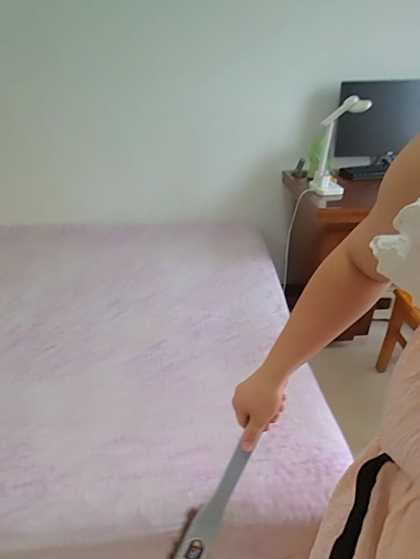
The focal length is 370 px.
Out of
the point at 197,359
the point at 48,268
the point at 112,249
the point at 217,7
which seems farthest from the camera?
the point at 112,249

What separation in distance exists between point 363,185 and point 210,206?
2.349ft

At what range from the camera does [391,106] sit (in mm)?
1696

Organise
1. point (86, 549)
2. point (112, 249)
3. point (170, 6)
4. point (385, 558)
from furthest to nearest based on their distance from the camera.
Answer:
point (112, 249) → point (86, 549) → point (170, 6) → point (385, 558)

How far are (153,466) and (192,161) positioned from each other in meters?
1.123

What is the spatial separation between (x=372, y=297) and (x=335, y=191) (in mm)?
1205

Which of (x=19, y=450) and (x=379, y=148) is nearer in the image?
(x=19, y=450)

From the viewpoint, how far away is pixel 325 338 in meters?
0.489

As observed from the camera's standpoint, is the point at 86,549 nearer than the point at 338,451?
Yes

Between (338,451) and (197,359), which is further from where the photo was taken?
(197,359)

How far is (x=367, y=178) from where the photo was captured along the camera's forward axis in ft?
5.512

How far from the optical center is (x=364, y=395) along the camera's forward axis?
5.973 feet

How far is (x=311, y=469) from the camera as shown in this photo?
2.561 ft

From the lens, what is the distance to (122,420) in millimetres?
938

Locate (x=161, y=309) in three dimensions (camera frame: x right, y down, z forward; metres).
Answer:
(-0.173, 0.108, 1.340)

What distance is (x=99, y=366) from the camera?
1.112m

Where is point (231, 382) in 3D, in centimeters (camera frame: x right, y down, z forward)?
(5.9, 28.1, 101.9)

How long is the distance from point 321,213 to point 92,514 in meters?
1.184

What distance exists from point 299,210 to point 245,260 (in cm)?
33.1

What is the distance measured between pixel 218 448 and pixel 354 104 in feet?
4.229

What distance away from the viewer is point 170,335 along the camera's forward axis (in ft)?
4.003

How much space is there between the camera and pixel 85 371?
3.582 ft

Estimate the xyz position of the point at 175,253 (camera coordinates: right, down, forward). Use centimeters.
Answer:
(-16.8, -12.4, 180.2)
